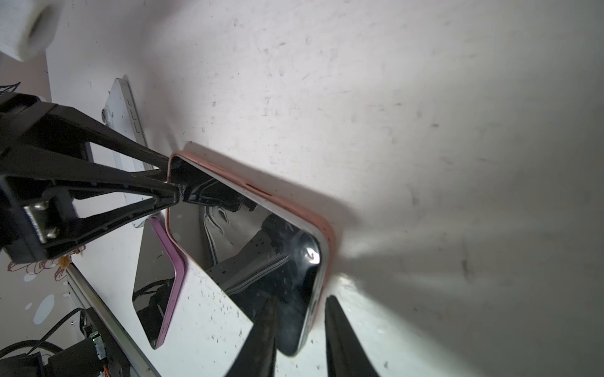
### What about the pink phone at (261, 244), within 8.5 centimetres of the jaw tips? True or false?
true

